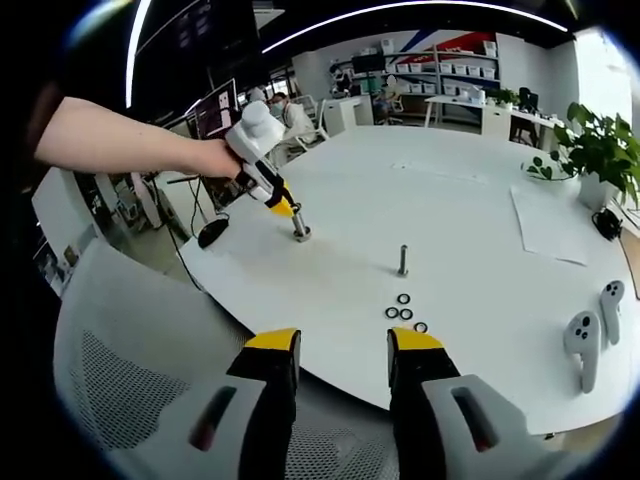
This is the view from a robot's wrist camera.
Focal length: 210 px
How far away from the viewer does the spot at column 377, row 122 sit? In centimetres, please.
Around 409.9 cm.
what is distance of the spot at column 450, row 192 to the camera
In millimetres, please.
Around 461 mm.
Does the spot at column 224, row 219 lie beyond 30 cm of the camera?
Yes.
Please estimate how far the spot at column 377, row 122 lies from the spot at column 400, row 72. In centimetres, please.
Around 211.6 cm.
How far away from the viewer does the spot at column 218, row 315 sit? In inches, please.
Around 12.8 in.
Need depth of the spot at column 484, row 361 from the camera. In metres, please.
Around 0.180 m.
